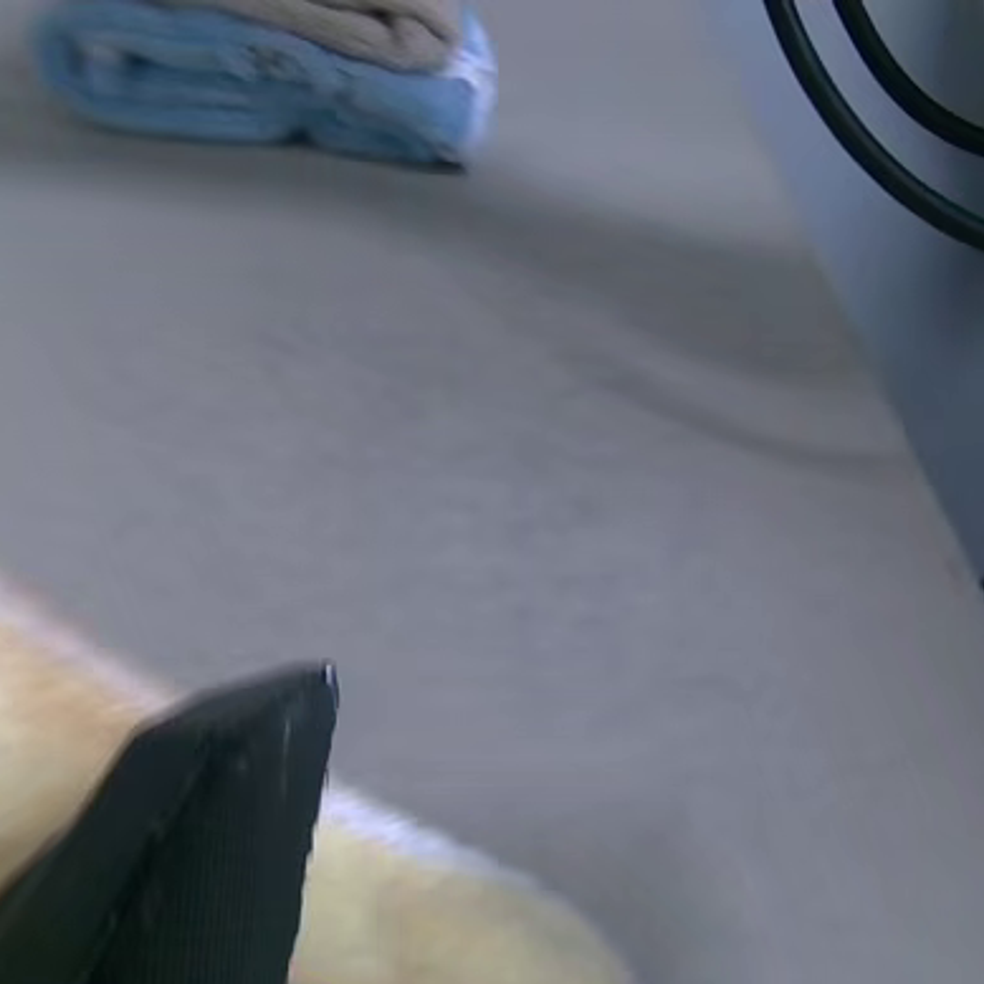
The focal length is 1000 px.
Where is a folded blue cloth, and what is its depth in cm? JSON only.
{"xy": [264, 74], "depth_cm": 35.1}
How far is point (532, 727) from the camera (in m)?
0.19
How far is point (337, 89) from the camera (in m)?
0.36
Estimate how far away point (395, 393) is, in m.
0.26
